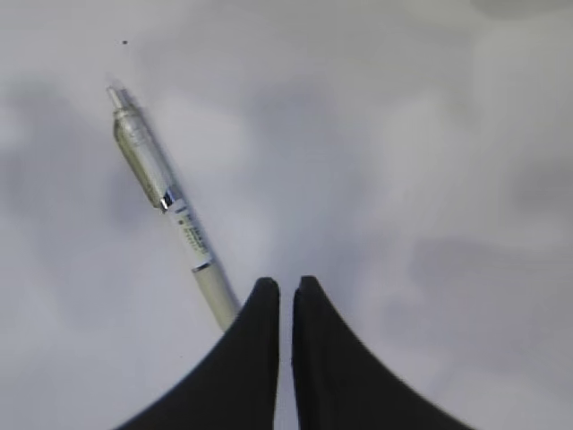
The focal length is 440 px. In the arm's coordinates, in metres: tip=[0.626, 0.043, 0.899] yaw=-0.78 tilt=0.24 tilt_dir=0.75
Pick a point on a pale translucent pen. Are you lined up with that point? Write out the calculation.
Pale translucent pen: pixel (141, 152)
Going straight down, the gripper lands at: (278, 211)
Error right in the picture ~ -0.067 m
Error up in the picture ~ 0.029 m
Picture right, in the arm's axes = (cos(yaw), sin(yaw)) = (cos(-0.78), sin(-0.78)) = (0.711, -0.703)
Picture up, in the arm's axes = (-sin(yaw), cos(yaw)) = (0.703, 0.711)
Move = error right * picture right + error up * picture up = -0.067 * (0.711, -0.703) + 0.029 * (0.703, 0.711) = (-0.027, 0.068) m
New position = tip + move = (0.626, 0.043) + (-0.027, 0.068) = (0.599, 0.111) m
Length of the move = sqrt((-0.027)**2 + 0.068**2) = 0.073 m
Lined up (within 0.02 m)? 0.073 >= 0.02, so no
